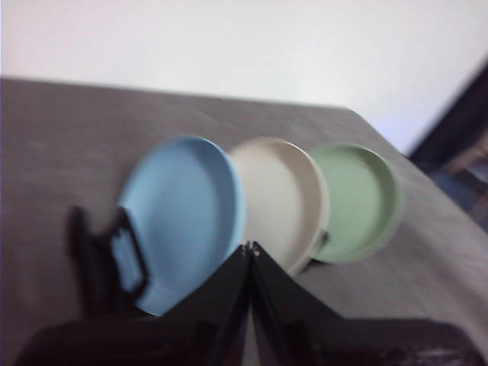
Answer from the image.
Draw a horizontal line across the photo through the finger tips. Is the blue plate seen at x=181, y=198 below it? No.
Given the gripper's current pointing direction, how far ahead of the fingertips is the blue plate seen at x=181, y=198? Still 26.8 centimeters.
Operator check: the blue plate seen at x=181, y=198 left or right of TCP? My answer: left.
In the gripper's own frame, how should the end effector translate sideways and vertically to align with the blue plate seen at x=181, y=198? It's 8.2 centimeters left and 9.1 centimeters down in the gripper's frame.
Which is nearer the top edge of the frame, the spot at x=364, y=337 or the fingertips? The fingertips are closer to the top edge than the spot at x=364, y=337.
